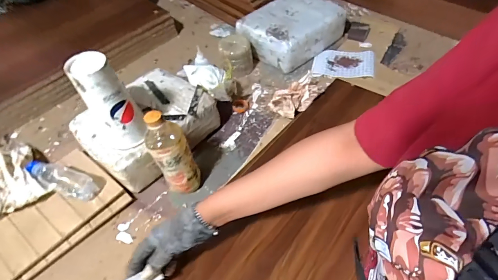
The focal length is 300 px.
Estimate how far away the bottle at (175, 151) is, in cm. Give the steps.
Endpoints: (148, 111), (194, 191)
True size ≈ 18.1 cm
Apparent size = √((194 − 148)² + (191 − 111)²) = 92 px
Depth = focal length × true size ÷ apparent size = 300 × 18.1 ÷ 92 = 59.0 cm
